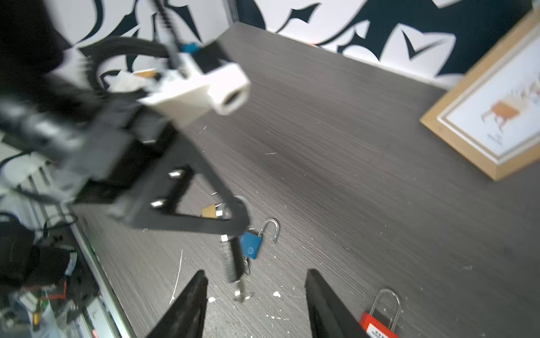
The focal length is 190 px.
1. I need to know which is nearer the camera, the spot at [334, 196] or the red plastic padlock near [375, 323].
Closer: the red plastic padlock near [375, 323]
2. I need to know which is nearer the camera, the spot at [407, 95] or the spot at [214, 72].
Closer: the spot at [214, 72]
3. I need to know which is nearer the camera, the spot at [82, 184] or the spot at [398, 55].
Closer: the spot at [82, 184]
4. I need to know which is nearer the camera, the spot at [136, 120] or the spot at [276, 79].
Closer: the spot at [136, 120]
5. Measure the red plastic padlock near [375, 323] to the spot at [276, 79], straight line. I need it in cm.
Just about 49.7 centimetres.
6. Length of the straight line joining the spot at [407, 95] and the spot at [214, 72]? I need it in cm.
Straight line: 45.2 centimetres.
